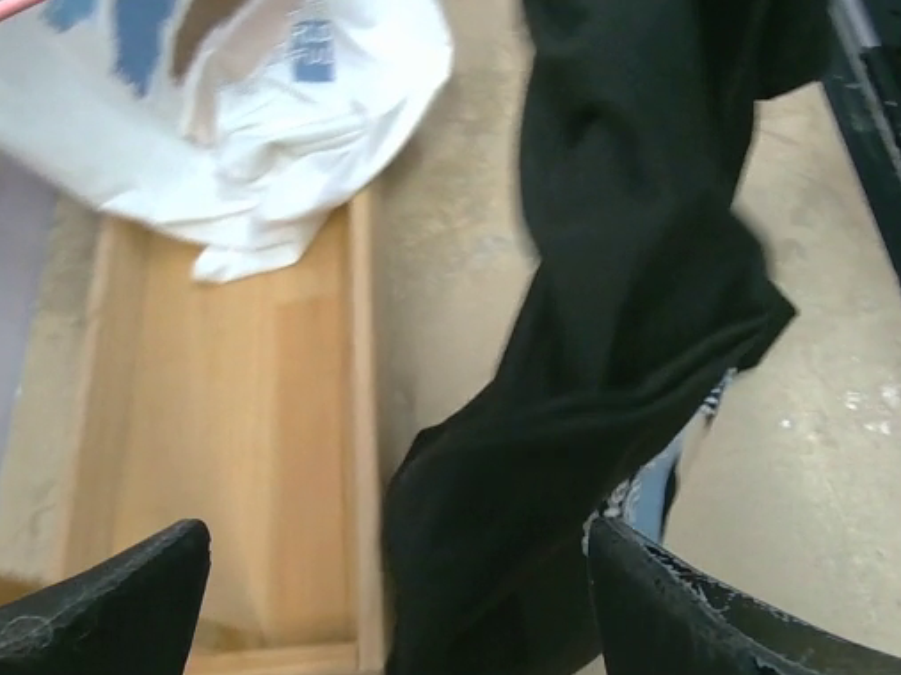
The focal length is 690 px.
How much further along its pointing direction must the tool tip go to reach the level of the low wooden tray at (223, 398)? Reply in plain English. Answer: In the pointing direction, the distance still to close between the jaws and the low wooden tray at (223, 398) is 12 in.
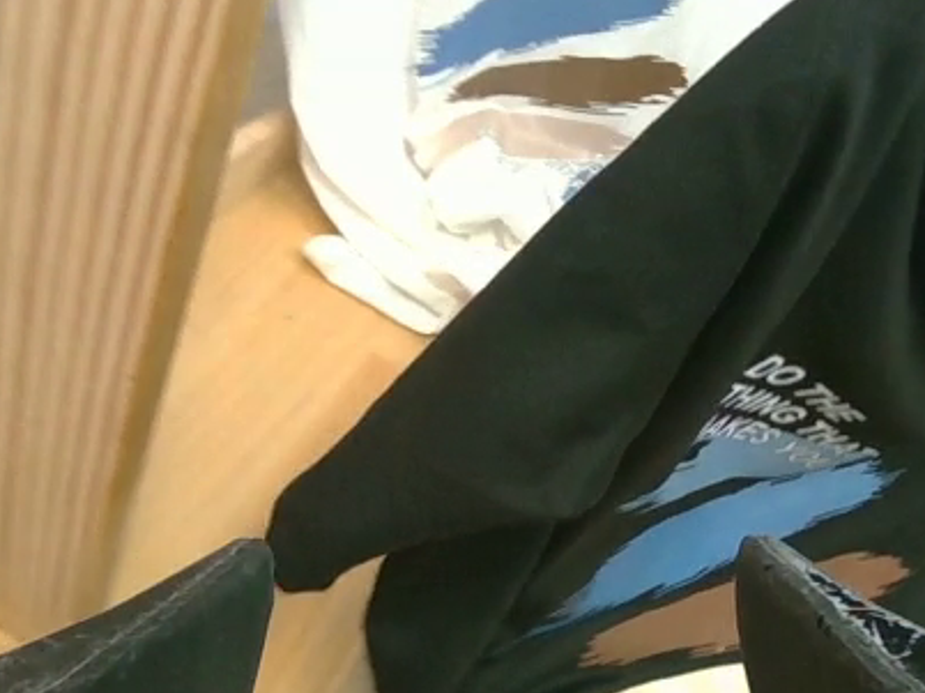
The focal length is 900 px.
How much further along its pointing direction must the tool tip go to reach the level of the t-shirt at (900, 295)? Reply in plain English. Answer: In the pointing direction, the distance still to close between the jaws and the t-shirt at (900, 295) is 5 in.
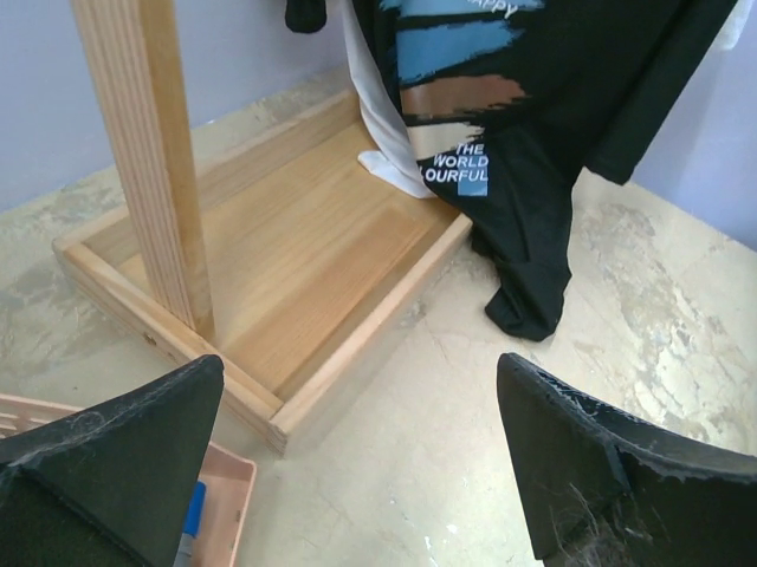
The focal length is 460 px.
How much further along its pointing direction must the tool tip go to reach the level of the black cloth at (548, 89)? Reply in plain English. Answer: In the pointing direction, the distance still to close between the jaws and the black cloth at (548, 89) is 15 in.
